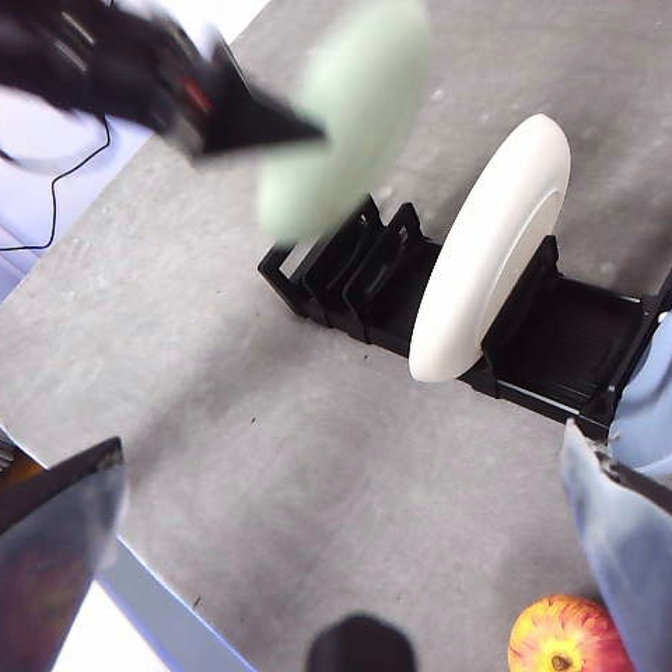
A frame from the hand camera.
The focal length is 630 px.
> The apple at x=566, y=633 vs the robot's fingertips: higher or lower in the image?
Lower
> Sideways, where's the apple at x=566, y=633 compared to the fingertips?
Right: 18 mm
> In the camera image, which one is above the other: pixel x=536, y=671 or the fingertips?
The fingertips
